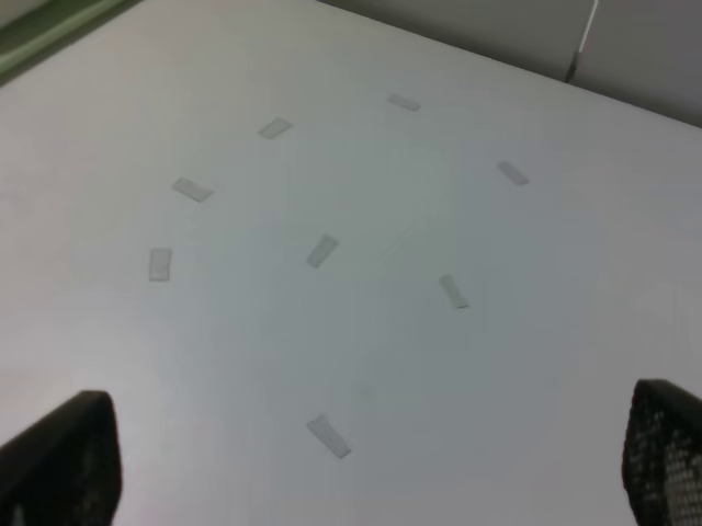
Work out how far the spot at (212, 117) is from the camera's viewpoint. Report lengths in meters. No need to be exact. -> approximately 0.57m
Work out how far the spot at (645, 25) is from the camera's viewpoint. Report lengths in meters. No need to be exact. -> approximately 0.59m
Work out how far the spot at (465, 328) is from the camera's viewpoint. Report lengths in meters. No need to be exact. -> approximately 0.43m
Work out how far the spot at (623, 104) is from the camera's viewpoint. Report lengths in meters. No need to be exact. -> approximately 0.63m
